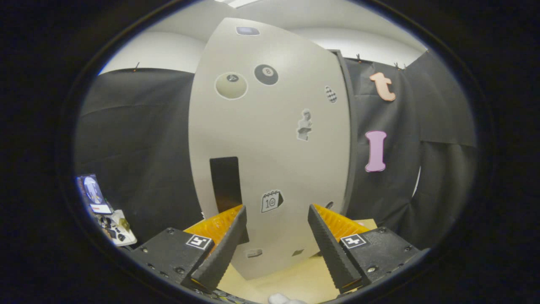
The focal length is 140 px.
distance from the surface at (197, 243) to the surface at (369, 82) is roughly 103.2 centimeters
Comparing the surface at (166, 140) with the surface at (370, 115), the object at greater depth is the surface at (166, 140).
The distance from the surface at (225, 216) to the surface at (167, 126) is 105.0 centimeters.
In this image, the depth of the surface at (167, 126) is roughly 76.9 centimeters.
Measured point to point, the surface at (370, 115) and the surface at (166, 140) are 138.5 centimeters apart.
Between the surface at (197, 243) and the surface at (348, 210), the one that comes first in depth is the surface at (197, 243).
